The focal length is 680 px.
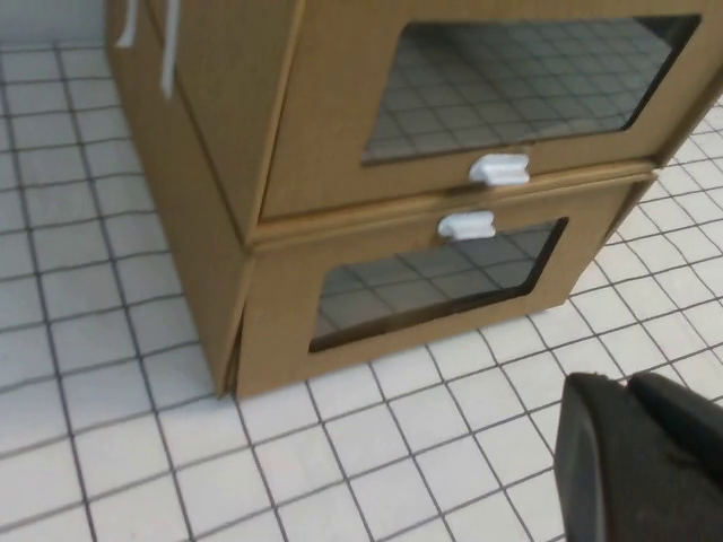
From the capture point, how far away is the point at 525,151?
0.368m

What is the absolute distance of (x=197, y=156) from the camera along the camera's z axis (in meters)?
0.377

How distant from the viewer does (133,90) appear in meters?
0.506

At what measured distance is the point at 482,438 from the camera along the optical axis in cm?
45.6

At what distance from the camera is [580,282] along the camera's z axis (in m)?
0.568

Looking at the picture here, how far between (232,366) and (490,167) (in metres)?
0.185

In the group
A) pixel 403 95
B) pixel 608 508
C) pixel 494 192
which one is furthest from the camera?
pixel 494 192

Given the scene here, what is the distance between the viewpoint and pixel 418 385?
18.46 inches

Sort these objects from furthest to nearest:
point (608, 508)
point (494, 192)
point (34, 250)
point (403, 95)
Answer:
1. point (34, 250)
2. point (494, 192)
3. point (403, 95)
4. point (608, 508)

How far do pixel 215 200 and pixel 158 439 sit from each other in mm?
152

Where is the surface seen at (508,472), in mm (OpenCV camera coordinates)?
(100, 125, 445)

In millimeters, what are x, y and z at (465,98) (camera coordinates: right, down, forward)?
(54, -87, 330)

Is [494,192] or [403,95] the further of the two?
[494,192]

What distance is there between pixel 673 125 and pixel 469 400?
0.215m

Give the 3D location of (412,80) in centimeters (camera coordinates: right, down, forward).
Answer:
(2.6, -8.9, 30.5)

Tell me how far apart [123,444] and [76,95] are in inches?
12.13

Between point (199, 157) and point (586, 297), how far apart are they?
34.1cm

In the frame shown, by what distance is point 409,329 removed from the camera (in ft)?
1.514

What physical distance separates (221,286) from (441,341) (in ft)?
0.613

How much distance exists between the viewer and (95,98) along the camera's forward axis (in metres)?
0.566

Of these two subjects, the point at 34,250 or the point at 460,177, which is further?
the point at 34,250

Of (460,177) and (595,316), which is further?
(595,316)

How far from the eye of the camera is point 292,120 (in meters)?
0.279
